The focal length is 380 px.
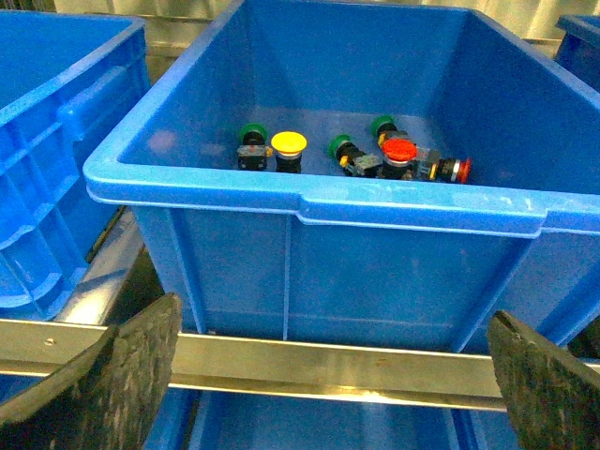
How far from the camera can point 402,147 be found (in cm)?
43.5

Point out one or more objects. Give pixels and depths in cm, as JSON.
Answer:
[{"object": "red button", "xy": [397, 151], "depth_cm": 42.9}, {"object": "yellow button", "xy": [290, 145], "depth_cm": 42.9}]

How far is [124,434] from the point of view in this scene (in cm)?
7.2

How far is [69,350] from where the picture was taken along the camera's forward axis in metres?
0.288

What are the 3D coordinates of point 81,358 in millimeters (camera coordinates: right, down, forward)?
(-43, 26, 73)

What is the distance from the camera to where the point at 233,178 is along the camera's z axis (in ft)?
0.610

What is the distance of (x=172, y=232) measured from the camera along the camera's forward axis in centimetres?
20.9

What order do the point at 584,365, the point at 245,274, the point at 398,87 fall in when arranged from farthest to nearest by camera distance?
the point at 398,87
the point at 245,274
the point at 584,365

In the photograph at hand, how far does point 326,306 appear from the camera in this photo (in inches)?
10.14

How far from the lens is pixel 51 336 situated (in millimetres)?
281

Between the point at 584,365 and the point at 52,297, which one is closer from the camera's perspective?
the point at 584,365

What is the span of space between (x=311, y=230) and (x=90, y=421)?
15.2 cm

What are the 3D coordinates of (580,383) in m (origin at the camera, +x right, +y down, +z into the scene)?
(0.054, 0.030, 0.071)

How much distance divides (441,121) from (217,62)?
36.6 centimetres

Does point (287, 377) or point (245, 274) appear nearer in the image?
point (245, 274)

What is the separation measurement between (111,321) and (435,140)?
499 millimetres

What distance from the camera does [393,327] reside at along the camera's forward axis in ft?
0.892

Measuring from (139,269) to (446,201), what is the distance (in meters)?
0.283
